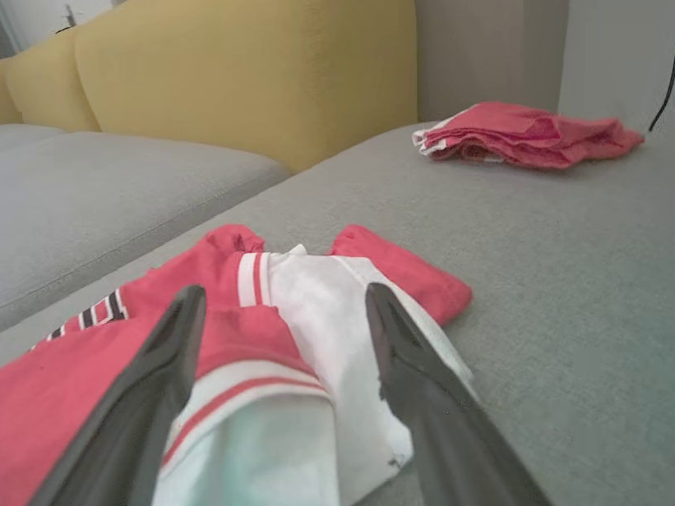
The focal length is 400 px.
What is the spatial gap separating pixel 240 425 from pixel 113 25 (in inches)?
48.73

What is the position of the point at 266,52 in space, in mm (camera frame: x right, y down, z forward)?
(-118, -336, 667)

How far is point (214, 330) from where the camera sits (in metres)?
0.163

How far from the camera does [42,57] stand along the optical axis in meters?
1.418

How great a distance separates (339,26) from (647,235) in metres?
0.521

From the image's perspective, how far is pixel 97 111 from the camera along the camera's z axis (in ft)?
4.310

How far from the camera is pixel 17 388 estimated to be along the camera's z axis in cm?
15.6

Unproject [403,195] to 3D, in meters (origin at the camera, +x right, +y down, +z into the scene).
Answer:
(0.059, -0.052, 0.378)

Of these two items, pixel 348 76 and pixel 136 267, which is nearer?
pixel 136 267

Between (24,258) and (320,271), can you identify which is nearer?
(320,271)

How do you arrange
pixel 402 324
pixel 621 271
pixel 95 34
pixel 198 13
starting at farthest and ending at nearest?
pixel 95 34 > pixel 198 13 > pixel 621 271 > pixel 402 324

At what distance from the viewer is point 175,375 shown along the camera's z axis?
0.247 ft

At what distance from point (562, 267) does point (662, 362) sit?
7.8 cm

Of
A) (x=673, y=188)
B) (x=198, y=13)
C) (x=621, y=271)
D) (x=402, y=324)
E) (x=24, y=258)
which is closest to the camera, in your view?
(x=402, y=324)

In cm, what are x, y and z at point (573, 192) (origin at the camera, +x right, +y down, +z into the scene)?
(19.4, -5.0, 35.7)

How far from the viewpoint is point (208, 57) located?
768 millimetres

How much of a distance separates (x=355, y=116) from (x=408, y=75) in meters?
0.165

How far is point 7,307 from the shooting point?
1.336ft

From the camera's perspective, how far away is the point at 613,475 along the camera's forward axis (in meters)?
0.165

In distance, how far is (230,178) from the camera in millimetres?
623

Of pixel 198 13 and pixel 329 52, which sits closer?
pixel 329 52

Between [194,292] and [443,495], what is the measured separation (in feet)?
0.220

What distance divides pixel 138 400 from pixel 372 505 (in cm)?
12.4
